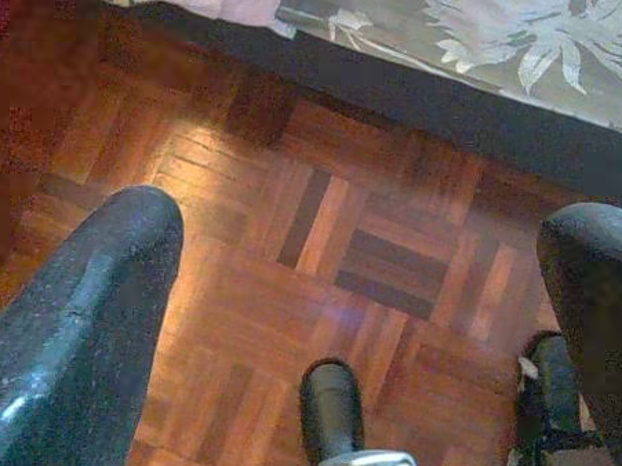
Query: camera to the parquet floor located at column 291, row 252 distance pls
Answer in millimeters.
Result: 684 mm
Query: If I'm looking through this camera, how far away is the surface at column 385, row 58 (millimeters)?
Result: 465 mm
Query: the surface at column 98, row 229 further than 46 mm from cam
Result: yep
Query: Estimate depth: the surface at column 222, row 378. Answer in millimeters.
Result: 677 mm
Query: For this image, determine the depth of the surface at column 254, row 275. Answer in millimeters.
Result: 681 mm
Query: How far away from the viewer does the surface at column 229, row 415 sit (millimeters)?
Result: 677 mm
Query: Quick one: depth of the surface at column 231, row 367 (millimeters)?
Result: 677 mm
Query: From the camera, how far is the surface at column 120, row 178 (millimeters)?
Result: 681 mm
